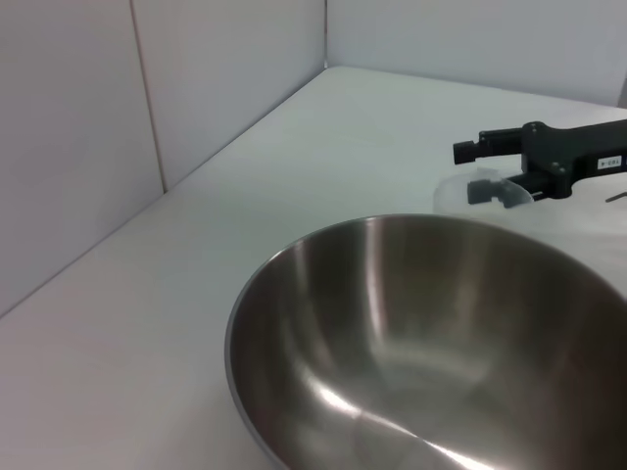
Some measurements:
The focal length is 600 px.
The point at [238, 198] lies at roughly 59 centimetres from the camera.
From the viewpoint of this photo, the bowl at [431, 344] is 41 centimetres away.
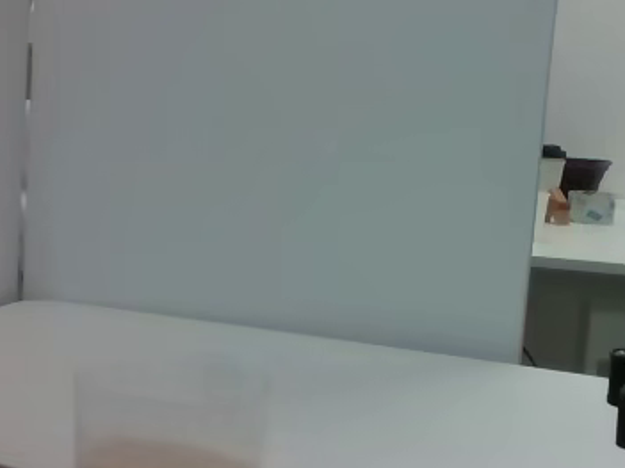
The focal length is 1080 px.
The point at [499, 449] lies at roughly 58 centimetres from the camera.
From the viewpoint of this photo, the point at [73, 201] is 85 centimetres away.
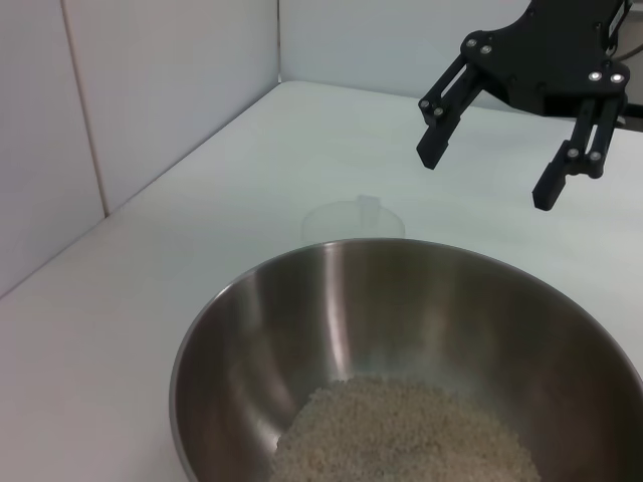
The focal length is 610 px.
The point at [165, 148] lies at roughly 63 centimetres from the camera.
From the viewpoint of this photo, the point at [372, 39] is 79 centimetres away.
